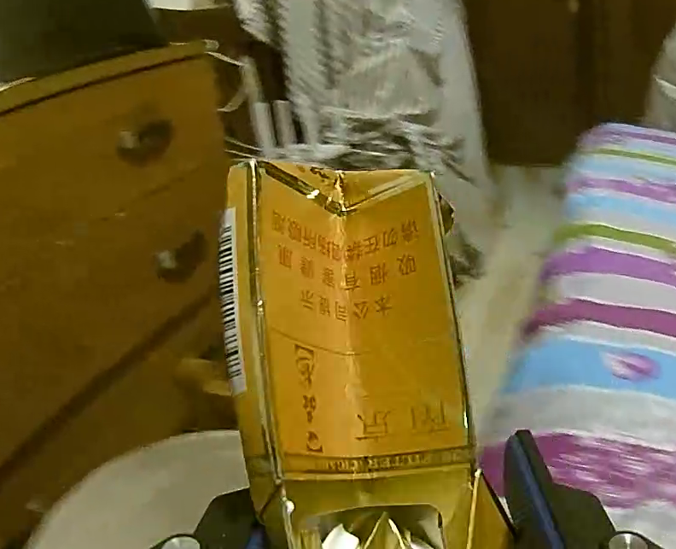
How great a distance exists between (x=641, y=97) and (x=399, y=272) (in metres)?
2.23

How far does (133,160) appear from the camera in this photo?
700 millimetres

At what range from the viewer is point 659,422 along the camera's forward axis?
1.023 ft

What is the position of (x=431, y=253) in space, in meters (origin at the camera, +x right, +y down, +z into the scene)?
(0.018, -0.004, 0.102)

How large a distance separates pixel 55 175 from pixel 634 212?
78.9 cm

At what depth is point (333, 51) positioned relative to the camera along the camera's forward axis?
53.36 inches

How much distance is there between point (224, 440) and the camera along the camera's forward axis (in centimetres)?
34.7

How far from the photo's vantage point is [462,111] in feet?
5.83

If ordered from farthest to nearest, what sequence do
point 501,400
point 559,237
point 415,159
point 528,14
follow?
1. point 528,14
2. point 415,159
3. point 559,237
4. point 501,400

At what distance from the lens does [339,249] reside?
0.10 meters

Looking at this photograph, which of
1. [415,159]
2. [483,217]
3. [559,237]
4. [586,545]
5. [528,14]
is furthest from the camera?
[528,14]

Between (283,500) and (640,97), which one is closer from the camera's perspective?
(283,500)

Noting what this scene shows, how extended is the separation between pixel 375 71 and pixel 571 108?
1.53m

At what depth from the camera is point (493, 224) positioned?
1874mm

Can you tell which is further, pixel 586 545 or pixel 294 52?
pixel 294 52

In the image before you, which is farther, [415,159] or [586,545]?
[415,159]

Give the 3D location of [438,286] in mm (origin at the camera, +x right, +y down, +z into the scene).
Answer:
(19, 2, 99)

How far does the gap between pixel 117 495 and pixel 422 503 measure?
12.67 inches

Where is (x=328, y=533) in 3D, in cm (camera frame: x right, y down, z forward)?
(-0.3, 4.3, 8.0)

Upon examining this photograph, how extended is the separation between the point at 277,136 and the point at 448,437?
1.37m

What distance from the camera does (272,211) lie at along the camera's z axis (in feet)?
0.33

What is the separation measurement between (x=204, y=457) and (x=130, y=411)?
434 mm

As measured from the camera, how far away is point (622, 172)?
2.746ft
